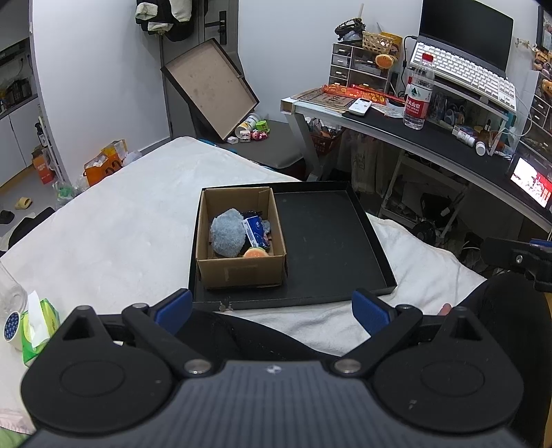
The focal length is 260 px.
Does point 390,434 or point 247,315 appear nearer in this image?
point 390,434

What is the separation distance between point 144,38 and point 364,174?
168.2 centimetres

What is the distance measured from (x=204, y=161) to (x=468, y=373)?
2.884ft

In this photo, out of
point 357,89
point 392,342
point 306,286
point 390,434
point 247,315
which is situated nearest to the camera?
point 390,434

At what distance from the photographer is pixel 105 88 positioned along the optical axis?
1.211 metres

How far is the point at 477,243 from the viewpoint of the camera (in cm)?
72.4

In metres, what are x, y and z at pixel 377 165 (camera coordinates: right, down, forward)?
(0.399, -0.249, 0.899)

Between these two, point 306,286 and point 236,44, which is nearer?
point 306,286

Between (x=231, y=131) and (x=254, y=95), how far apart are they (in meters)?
0.274

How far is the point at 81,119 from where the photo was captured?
1.185 m

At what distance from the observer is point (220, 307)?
448 mm

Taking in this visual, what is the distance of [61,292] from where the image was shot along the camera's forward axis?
0.435 meters

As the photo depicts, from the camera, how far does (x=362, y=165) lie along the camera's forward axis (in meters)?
0.925

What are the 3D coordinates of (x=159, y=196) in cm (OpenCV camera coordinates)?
(-33.2, -10.1, 69.5)

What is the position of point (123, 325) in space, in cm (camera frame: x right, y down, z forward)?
(-5.6, 3.6, 8.0)

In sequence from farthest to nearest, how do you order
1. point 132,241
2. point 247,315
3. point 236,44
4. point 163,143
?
1. point 163,143
2. point 236,44
3. point 132,241
4. point 247,315

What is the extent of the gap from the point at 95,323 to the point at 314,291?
17.87 inches

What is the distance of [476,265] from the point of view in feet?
2.592

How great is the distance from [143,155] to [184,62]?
3.355 ft

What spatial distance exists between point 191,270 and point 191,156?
0.514 m

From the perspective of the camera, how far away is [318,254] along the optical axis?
56.0 cm

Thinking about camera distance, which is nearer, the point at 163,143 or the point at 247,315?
the point at 247,315

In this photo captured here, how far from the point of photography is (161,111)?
1.671m
